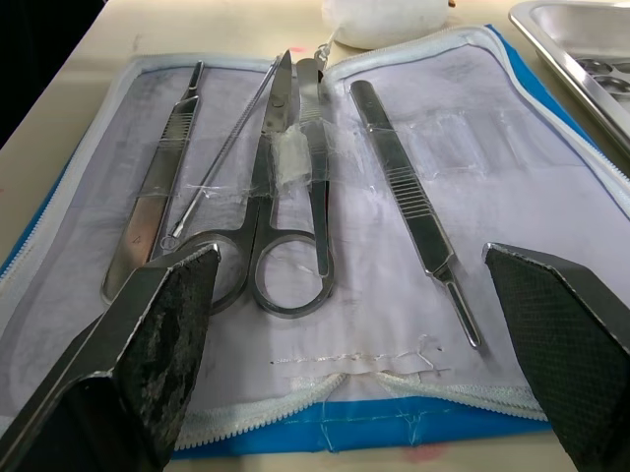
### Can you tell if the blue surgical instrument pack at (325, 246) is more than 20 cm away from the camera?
No

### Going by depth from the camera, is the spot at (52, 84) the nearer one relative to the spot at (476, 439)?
No

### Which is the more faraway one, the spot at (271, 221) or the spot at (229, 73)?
The spot at (229, 73)

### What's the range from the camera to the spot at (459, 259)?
9.7 cm

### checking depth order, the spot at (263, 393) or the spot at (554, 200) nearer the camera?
The spot at (263, 393)

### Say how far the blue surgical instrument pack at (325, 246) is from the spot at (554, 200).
6.5 cm

